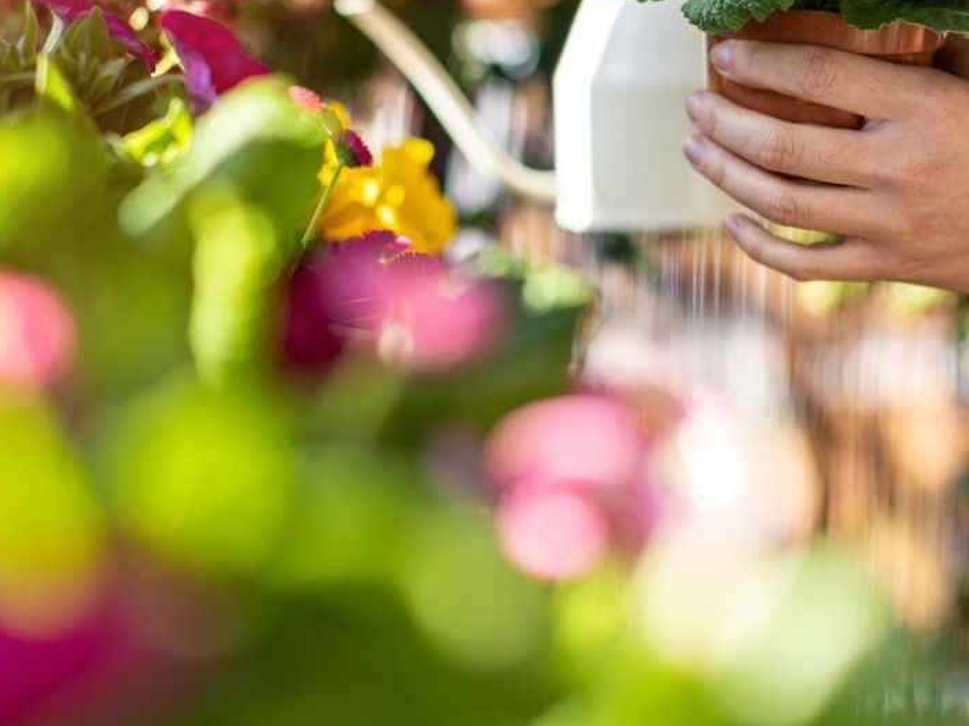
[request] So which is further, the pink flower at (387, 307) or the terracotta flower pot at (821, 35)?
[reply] the terracotta flower pot
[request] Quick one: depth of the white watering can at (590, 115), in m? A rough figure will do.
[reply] around 0.93 m
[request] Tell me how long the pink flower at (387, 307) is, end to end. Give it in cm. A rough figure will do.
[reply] around 5 cm
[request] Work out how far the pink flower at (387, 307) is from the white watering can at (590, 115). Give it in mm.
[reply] around 433 mm
